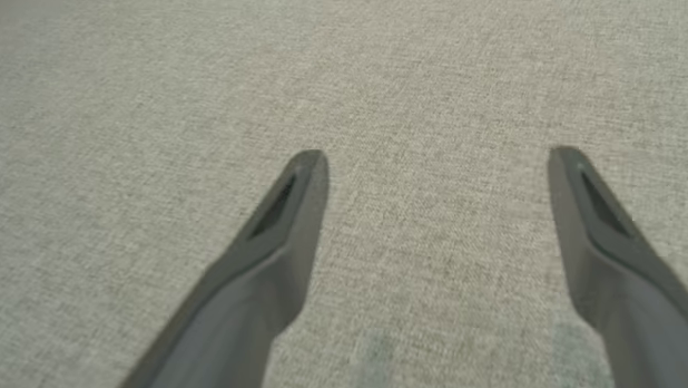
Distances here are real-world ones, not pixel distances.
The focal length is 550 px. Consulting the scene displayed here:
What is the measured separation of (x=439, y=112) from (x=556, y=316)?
0.090 metres

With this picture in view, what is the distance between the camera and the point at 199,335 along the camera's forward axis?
2.91 inches

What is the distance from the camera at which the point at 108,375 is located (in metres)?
0.161

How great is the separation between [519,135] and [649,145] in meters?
0.042

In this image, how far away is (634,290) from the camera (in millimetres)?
73

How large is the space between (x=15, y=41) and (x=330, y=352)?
0.295 meters

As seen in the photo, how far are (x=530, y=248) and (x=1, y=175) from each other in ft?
0.678

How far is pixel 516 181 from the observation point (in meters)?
0.169

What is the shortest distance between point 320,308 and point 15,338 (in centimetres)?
9.2

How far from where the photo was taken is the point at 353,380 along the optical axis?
0.141m

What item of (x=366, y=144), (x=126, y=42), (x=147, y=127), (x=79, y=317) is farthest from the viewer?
(x=126, y=42)

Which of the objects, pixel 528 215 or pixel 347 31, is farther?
pixel 347 31

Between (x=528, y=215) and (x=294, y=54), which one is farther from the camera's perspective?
(x=294, y=54)

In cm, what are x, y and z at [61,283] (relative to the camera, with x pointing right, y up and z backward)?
(-8.7, -2.7, -18.7)

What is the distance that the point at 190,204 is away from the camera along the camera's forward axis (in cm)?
19.6

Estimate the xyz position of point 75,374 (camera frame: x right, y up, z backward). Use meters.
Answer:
(-0.072, -0.048, -0.164)

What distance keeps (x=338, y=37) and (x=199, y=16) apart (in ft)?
0.310

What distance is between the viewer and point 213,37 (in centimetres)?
28.2

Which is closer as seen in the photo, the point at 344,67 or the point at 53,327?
the point at 53,327

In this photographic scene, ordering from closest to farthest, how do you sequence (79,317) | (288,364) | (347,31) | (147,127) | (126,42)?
1. (288,364)
2. (79,317)
3. (147,127)
4. (347,31)
5. (126,42)

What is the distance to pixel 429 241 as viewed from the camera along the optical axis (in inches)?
6.39

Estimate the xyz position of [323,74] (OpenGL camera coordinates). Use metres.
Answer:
(-0.009, 0.051, -0.235)

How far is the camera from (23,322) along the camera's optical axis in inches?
7.11
